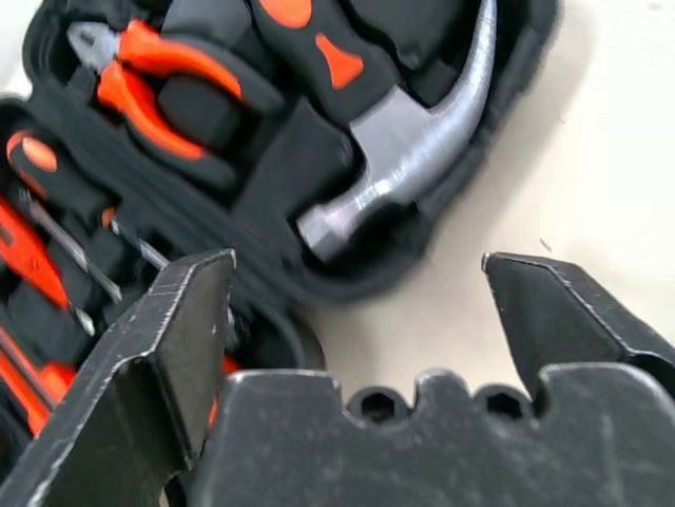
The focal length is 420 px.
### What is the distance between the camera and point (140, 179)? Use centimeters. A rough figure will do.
19 centimetres

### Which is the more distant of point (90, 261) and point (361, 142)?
point (90, 261)

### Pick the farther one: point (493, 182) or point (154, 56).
point (154, 56)

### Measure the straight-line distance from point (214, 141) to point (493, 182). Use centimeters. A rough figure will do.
11 centimetres

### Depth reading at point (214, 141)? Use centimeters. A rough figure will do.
17 centimetres

